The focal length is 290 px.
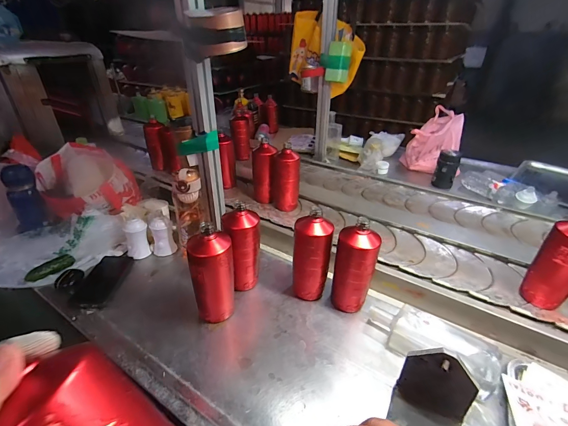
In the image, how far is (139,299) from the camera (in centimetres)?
65.1

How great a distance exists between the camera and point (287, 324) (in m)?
0.61

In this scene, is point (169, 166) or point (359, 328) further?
point (169, 166)

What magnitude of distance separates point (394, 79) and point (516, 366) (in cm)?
180.2

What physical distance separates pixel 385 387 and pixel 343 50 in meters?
1.04

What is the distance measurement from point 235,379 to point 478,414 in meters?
0.40

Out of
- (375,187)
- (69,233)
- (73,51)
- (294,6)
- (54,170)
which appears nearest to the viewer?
(69,233)

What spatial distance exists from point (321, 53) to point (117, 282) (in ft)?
3.39

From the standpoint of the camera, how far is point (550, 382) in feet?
1.65

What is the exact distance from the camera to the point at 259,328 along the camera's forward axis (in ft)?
1.98

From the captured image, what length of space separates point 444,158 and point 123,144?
1460 millimetres

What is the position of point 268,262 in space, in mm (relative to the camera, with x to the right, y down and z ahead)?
(-39, 130, 771)

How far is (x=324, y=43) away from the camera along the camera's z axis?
109.3 cm

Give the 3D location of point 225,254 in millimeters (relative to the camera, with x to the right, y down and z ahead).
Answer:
(-107, 76, 539)

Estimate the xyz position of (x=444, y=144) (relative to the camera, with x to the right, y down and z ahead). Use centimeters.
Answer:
(65.6, -28.0, 120.1)

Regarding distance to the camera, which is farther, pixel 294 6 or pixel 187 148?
pixel 294 6

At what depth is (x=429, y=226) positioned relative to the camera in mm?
896

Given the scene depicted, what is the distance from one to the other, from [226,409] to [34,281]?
0.54 meters

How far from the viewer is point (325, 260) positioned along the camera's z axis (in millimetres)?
628

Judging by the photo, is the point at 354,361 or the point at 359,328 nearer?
the point at 354,361

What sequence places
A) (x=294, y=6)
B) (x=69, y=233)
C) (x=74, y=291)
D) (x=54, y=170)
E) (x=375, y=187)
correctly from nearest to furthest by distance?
1. (x=74, y=291)
2. (x=69, y=233)
3. (x=54, y=170)
4. (x=375, y=187)
5. (x=294, y=6)

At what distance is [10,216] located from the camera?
80.9 cm

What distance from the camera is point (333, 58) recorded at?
3.529 feet
